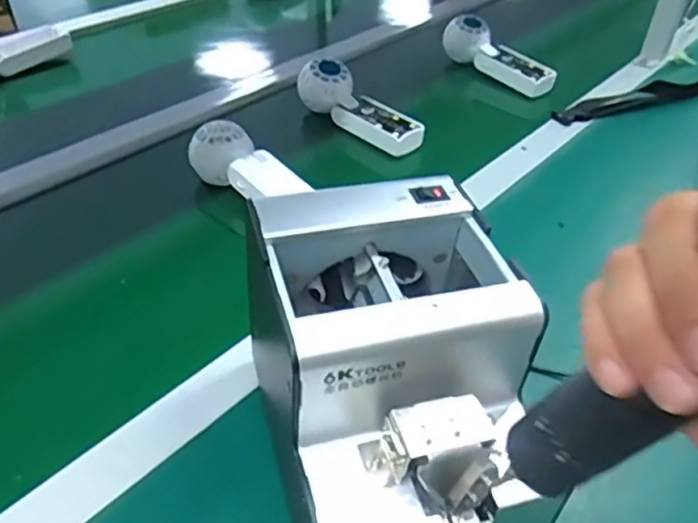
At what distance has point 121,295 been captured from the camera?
0.502 meters

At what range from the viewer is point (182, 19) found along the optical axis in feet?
3.473

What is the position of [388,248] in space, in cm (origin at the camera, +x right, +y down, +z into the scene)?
(2.3, -0.7, 36.0)

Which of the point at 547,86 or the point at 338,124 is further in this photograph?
the point at 547,86

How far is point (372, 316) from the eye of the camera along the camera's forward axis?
0.286 m

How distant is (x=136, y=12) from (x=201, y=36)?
18.5 cm

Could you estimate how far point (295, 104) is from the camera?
0.755 metres

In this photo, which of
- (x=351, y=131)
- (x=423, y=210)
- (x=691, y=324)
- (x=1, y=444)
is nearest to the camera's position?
(x=691, y=324)

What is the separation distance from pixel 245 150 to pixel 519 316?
1.269ft

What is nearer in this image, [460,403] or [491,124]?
[460,403]

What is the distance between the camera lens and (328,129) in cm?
73.0

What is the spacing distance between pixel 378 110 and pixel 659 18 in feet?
1.497

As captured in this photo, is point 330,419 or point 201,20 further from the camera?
point 201,20

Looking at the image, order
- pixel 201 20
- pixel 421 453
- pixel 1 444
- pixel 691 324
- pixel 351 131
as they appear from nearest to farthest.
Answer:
pixel 691 324 → pixel 421 453 → pixel 1 444 → pixel 351 131 → pixel 201 20

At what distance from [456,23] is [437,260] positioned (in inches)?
23.22

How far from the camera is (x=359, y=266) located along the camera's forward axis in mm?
366

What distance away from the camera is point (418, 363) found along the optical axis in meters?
0.299

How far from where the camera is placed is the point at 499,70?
82.6 centimetres

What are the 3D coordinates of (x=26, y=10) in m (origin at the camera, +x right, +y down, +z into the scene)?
(-0.601, -0.467, 1.165)

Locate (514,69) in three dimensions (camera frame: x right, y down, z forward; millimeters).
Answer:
(216, -251, 818)

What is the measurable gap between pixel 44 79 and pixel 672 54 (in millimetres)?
869

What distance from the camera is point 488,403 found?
1.094 feet

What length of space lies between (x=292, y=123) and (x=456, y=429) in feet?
1.746
